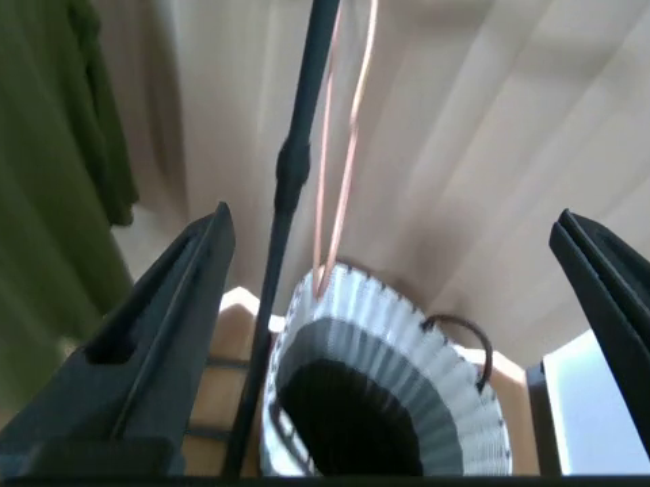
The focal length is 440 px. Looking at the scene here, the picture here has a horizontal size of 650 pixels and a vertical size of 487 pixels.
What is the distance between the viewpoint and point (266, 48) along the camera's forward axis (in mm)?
628

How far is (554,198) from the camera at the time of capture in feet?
2.482

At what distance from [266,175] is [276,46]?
0.863 feet

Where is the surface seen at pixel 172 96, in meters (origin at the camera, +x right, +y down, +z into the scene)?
(-0.242, -0.236, 0.728)

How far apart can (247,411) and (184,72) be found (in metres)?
0.712

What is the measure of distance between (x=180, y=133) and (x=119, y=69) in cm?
13.3

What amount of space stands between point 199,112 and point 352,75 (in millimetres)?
273

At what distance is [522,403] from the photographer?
1.160 meters

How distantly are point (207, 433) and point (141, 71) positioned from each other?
0.742 meters

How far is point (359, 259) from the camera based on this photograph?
3.288ft

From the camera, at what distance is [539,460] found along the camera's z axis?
3.577ft

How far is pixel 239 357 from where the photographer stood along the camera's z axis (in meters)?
1.076

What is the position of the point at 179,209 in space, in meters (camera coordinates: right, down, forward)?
(-0.309, -0.074, 0.974)

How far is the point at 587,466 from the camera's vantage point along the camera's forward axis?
95.2 centimetres

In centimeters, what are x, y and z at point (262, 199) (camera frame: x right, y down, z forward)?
(-12.2, -8.8, 89.6)

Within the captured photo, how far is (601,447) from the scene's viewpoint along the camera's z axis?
0.918 metres

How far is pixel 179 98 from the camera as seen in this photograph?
73.0cm
